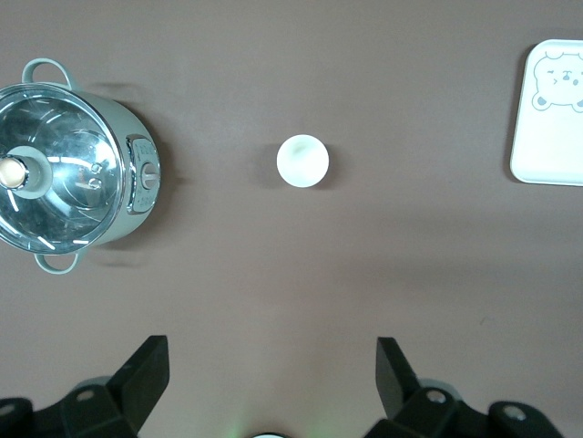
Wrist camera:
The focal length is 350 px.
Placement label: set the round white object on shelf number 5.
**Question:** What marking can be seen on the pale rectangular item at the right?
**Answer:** It has an outlined cartoon animal that looks like a bear.

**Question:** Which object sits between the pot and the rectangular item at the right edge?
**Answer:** The round white object

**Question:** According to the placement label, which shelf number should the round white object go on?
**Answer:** It should go on shelf number 5.

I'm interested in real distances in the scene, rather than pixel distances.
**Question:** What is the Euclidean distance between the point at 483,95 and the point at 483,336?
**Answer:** Approximately 42 centimeters.

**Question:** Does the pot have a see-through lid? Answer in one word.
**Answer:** Yes

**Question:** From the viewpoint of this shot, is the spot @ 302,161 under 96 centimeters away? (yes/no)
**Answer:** yes

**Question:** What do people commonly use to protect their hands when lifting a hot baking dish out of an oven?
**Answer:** Oven mitts

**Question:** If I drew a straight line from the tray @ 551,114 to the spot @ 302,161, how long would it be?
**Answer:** 41 centimeters

